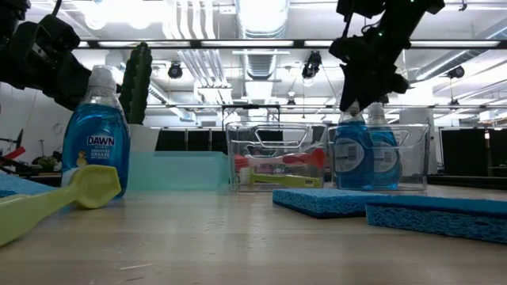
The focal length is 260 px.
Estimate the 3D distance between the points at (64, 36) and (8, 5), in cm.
7.4
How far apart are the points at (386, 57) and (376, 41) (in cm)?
3.3
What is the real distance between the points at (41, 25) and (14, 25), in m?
0.042
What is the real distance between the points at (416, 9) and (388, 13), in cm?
3.8
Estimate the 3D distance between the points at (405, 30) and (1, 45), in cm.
59.0
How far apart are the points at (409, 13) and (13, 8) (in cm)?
58.5
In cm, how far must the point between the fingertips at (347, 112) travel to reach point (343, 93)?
4.1
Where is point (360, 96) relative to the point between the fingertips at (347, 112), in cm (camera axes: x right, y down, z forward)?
2.6, -3.0, 0.8
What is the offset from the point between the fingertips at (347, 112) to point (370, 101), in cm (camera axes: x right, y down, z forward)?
3.8, -1.9, -1.0
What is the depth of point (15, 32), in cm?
30.2
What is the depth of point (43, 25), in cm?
37.4
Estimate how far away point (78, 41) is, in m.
0.423
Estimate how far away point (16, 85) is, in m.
0.382
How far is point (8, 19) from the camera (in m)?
0.366
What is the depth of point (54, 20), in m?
0.379
